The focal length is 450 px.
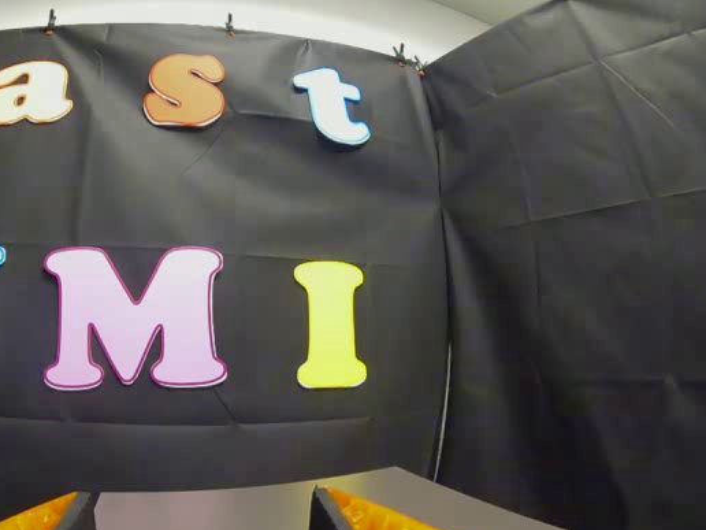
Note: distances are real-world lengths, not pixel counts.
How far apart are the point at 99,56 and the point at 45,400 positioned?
981mm

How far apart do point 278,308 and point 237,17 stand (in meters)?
1.083

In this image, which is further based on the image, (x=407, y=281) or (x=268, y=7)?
(x=268, y=7)

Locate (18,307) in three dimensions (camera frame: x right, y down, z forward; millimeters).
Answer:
(-621, 80, 669)

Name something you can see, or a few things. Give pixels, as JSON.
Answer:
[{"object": "thin cable", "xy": [446, 403]}]

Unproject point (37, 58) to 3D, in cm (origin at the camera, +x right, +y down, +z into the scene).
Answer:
(-74.2, -66.7, 84.2)

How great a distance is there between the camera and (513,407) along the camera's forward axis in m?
0.876

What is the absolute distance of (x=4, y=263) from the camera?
677 millimetres

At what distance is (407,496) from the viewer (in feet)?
1.386

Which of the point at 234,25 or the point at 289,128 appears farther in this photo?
the point at 234,25

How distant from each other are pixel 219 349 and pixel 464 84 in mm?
988

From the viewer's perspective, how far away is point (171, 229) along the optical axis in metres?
0.860

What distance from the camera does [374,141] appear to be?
1136 millimetres

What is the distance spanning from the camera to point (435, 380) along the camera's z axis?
39.88 inches

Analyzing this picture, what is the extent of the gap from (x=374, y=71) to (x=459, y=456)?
1.193 meters

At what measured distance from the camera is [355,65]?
1.230 metres

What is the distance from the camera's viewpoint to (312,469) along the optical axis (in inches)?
32.98

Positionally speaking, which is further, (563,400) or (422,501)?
(563,400)
